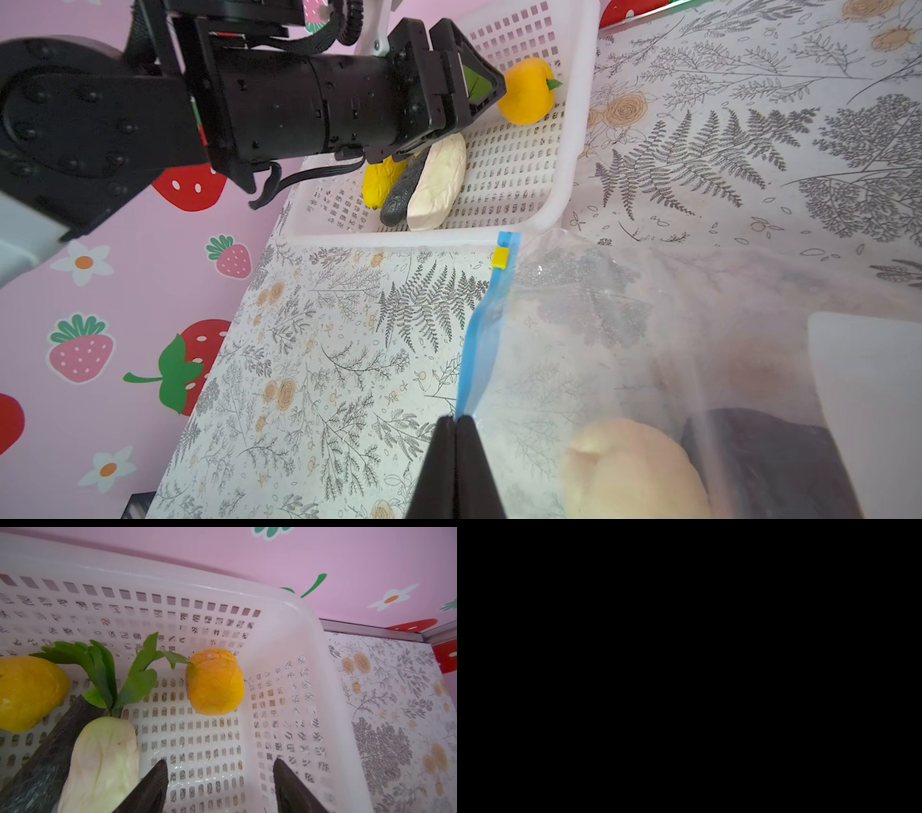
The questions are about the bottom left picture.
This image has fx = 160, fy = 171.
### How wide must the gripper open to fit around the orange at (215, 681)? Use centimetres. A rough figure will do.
5 cm.

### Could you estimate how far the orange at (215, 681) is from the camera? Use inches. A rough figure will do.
6 in.

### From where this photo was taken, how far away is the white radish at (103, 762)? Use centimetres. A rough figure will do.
12 cm.

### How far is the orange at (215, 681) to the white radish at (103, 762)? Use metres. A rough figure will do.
0.10 m.

